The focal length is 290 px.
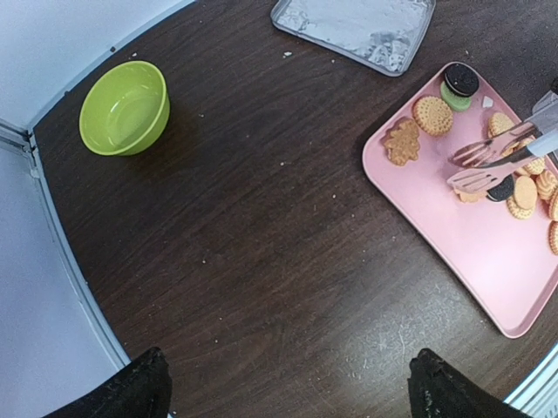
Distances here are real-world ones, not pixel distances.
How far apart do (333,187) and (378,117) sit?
3.85 inches

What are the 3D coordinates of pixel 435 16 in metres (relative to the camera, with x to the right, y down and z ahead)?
(0.216, -0.294, 0.319)

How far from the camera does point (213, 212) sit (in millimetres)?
301

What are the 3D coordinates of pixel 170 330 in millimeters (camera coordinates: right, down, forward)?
(-127, 123, 289)

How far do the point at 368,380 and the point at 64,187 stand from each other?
44.1cm

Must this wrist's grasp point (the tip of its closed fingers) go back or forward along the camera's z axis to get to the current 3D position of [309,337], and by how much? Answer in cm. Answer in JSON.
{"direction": "forward", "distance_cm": 19.1}

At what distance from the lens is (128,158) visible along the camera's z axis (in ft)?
1.022

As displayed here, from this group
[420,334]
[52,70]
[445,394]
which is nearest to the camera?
[445,394]

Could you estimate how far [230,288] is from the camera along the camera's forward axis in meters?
0.292

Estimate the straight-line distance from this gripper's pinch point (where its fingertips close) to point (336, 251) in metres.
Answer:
0.206

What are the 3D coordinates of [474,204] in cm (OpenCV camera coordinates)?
(21.4, -1.6, 28.8)

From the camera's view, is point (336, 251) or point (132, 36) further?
point (132, 36)

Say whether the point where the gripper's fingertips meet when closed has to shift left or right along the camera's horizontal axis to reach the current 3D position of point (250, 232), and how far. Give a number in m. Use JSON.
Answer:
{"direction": "left", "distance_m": 0.037}

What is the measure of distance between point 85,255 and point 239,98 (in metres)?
0.266

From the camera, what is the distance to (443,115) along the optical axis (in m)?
0.289

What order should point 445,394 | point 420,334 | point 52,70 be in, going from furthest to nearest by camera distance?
point 52,70, point 420,334, point 445,394

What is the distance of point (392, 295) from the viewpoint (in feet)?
0.935

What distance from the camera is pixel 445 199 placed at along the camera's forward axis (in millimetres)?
290

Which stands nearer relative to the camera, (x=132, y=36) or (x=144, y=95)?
(x=144, y=95)

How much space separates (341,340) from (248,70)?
1.050 feet

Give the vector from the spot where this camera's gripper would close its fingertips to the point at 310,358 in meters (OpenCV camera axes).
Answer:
(0.024, 0.093, 0.188)

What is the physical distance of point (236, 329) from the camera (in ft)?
0.942

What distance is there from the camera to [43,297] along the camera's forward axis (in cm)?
26.5

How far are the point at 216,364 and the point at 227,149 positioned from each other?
9.18 inches

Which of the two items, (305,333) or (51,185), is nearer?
(305,333)

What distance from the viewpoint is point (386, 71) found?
1.005ft

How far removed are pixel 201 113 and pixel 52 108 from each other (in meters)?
0.265
